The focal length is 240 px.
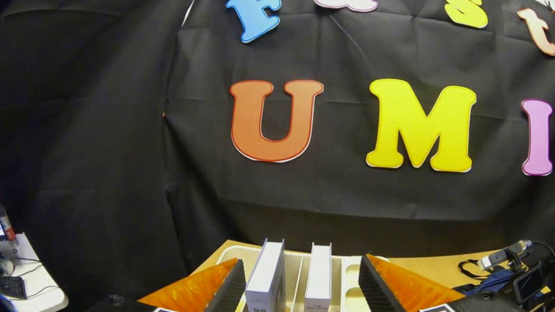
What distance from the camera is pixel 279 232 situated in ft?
2.305

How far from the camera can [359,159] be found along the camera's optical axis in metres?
0.619

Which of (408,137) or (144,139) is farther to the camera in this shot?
(144,139)

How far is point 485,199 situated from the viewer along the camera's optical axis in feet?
1.619

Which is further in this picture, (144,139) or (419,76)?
(144,139)

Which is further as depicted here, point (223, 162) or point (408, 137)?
point (223, 162)

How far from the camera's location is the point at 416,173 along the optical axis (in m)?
0.570

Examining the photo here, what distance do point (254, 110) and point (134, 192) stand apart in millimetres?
494

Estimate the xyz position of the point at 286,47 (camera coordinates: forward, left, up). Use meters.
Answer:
(0.630, -0.020, 0.375)

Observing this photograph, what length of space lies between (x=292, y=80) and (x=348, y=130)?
9.00 inches

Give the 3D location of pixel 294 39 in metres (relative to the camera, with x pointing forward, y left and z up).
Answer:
(0.623, -0.040, 0.402)

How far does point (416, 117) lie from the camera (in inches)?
21.98

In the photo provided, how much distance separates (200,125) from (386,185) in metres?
0.601

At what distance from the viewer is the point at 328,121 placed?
62.8cm

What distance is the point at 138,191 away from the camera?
0.669m

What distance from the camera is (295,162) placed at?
66.1 cm

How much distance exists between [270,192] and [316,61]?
45.9 centimetres

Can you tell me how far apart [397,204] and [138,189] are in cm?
81.5

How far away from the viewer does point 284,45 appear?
0.632 m

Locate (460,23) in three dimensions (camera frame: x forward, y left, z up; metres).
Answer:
(0.470, -0.596, 0.529)

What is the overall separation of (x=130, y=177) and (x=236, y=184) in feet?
1.183
